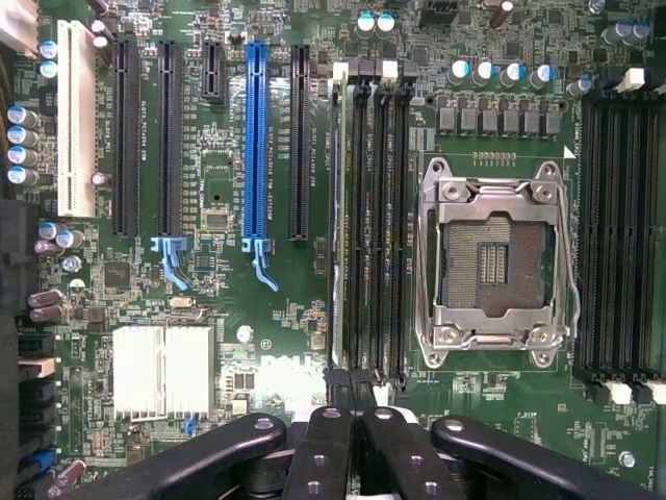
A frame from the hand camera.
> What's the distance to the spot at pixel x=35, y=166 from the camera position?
19.2 cm
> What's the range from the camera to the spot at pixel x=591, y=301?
20.2 cm
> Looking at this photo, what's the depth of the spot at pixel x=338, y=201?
19.2 cm
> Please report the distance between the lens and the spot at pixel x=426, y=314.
19.9 cm
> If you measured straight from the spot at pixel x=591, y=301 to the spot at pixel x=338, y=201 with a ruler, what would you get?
13.5 cm
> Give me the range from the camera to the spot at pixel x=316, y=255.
19.9 cm
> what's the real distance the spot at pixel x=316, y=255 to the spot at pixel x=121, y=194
9.5 cm
